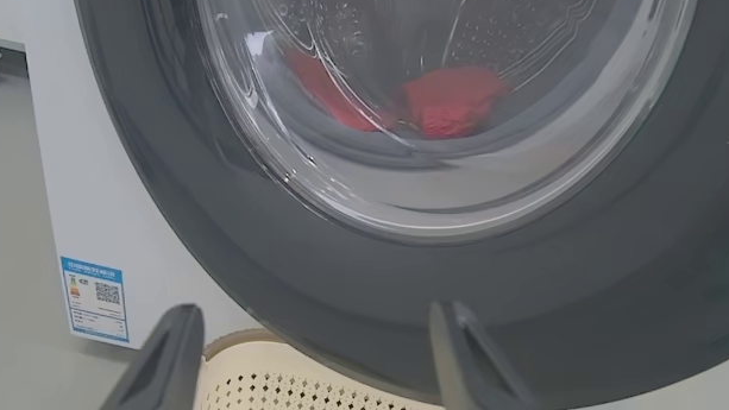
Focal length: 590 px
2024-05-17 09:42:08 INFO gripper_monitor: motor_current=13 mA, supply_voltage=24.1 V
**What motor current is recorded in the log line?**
The recorded motor current is 13 mA.

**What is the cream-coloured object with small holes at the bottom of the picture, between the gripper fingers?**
It appears to be a perforated basket.

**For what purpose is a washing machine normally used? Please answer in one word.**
Laundry

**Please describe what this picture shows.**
The picture shows a close view of a white front-loading washing machine with a dark-rimmed round door and red fabric inside, with a perforated cream basket below and two gripper fingers at the bottom edge.

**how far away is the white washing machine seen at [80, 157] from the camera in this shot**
It's 434 mm away.

